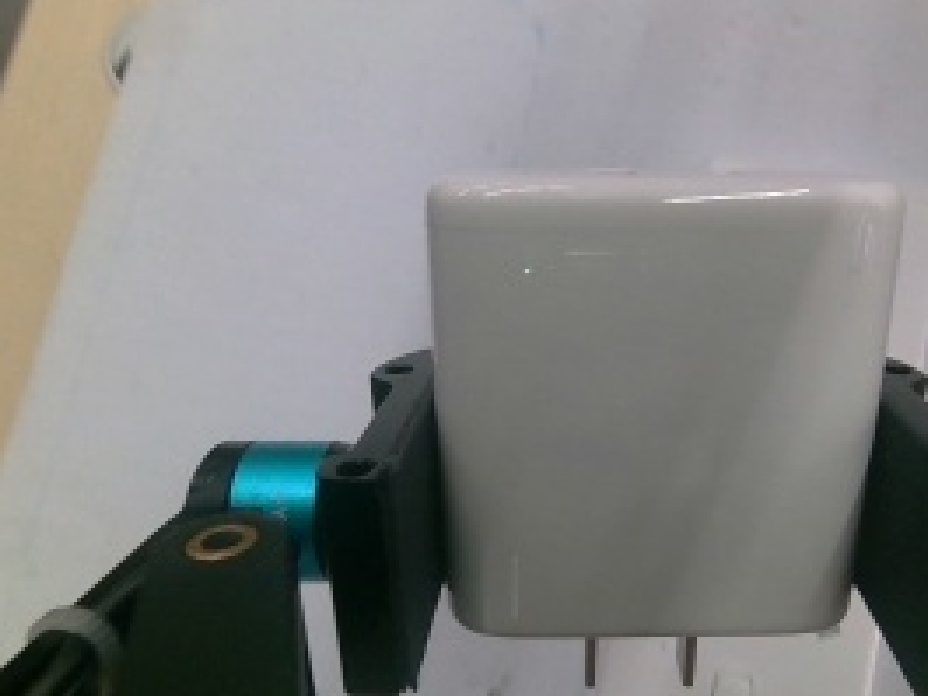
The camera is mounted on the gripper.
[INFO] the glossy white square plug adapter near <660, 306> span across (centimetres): 5.0
